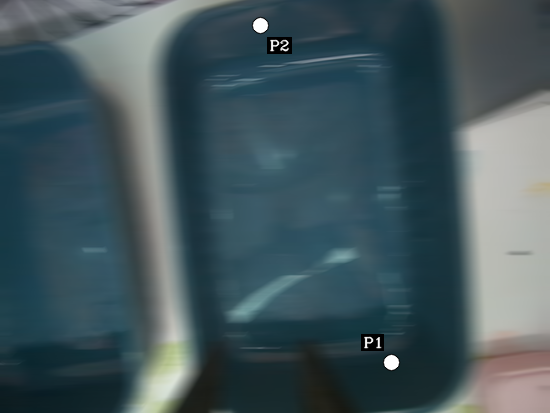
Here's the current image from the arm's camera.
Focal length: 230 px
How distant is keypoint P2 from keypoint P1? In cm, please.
approx. 33.8 centimetres
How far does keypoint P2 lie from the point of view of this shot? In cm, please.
approx. 22.6 centimetres
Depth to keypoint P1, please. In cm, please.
approx. 24.0 centimetres
